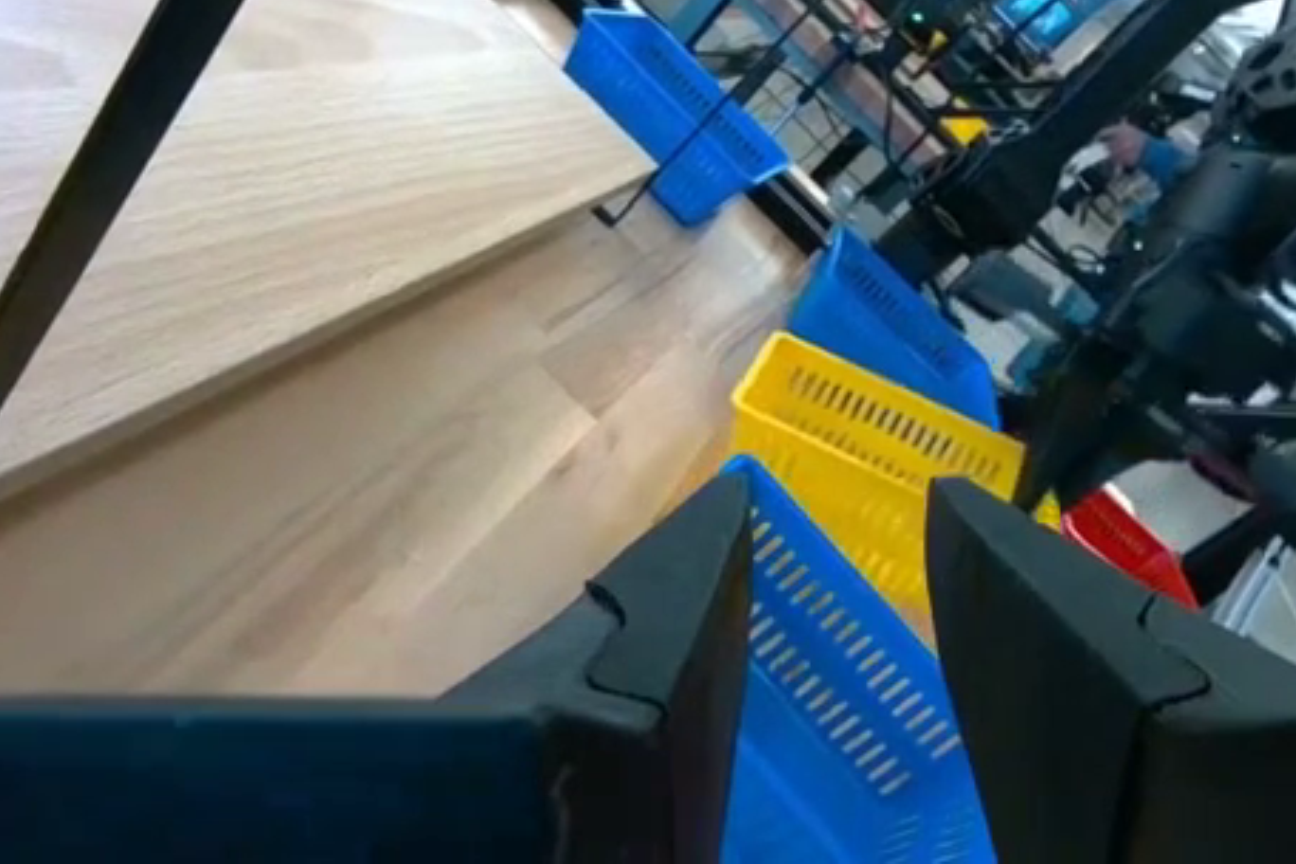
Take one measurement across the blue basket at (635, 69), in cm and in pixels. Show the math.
Actual size: about 13.8 cm
Edge pixels: (582, 27), (735, 191)
Apparent size = sqrt((735 - 582)^2 + (191 - 27)^2) = 224 px
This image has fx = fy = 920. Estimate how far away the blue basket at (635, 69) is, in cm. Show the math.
Distance from the camera = focal length * actual size / apparent size = 920 * 13.8 / 224 = 56.7 cm
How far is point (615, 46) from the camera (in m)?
0.57
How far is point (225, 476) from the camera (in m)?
0.26
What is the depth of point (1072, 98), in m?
0.64
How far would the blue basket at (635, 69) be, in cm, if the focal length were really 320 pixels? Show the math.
Distance from the camera = focal length * actual size / apparent size = 320 * 13.8 / 224 = 19.7 cm
